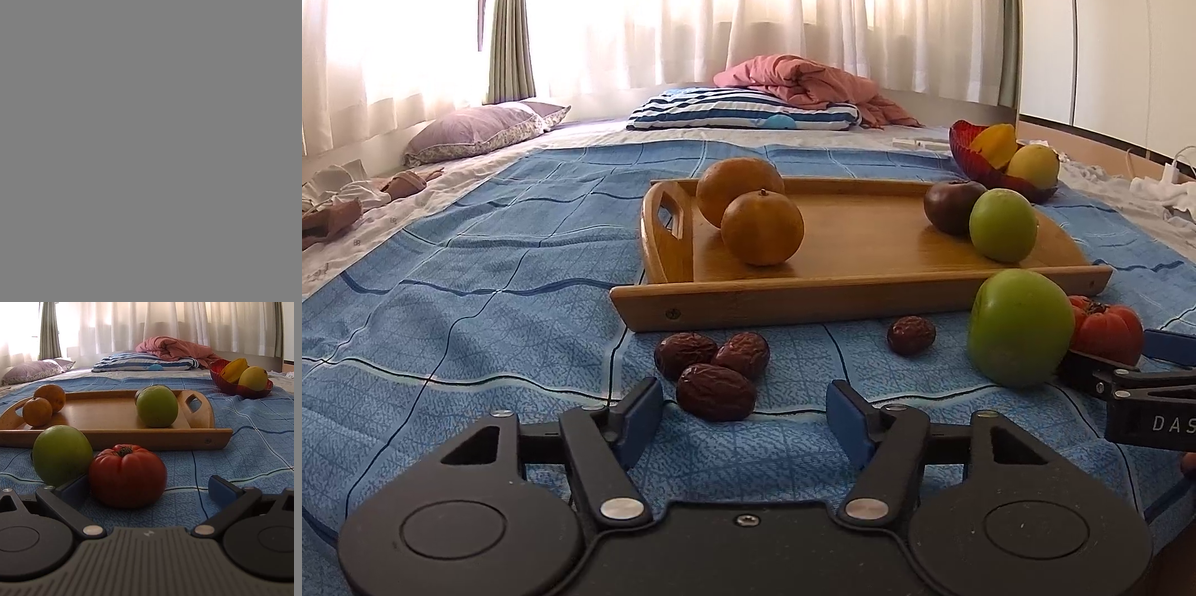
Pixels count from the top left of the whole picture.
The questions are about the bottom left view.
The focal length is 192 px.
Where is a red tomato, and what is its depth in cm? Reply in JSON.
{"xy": [127, 475], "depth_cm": 12.8}
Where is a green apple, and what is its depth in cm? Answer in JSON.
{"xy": [61, 454], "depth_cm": 14.3}
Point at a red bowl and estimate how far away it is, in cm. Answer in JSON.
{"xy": [234, 386], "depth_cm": 49.8}
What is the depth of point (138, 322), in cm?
159.7
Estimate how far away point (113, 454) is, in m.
0.141
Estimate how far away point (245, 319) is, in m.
1.440
